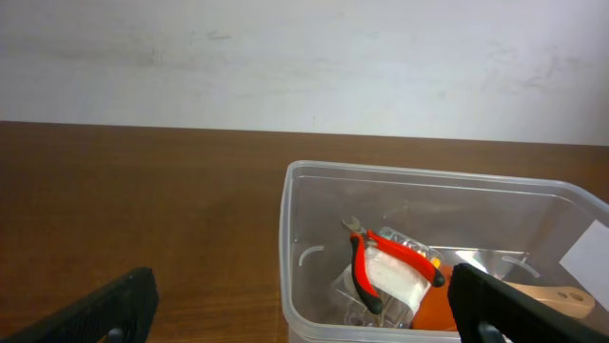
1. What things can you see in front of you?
A clear plastic bin holding red-and-black pliers, a white packet, an orange item and a wooden handle, on a brown table
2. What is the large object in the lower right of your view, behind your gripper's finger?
A clear plastic bin
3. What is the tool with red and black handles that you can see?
A pair of pliers or cutters
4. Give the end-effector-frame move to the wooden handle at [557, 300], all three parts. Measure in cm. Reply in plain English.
It needs 23.7 cm right, 16.2 cm down and 13.4 cm forward.
